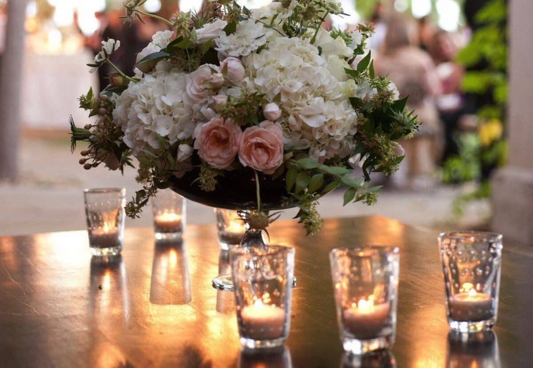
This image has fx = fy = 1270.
The direct distance between the white blossom cluster at 307,93 and the glass votive holder at 365,296 works out to 0.3 m.
In real life, the glass votive holder at 365,296 is about 0.1 m long.
Looking at the lit candle at 366,318 and the white blossom cluster at 307,93, the one further back is the white blossom cluster.
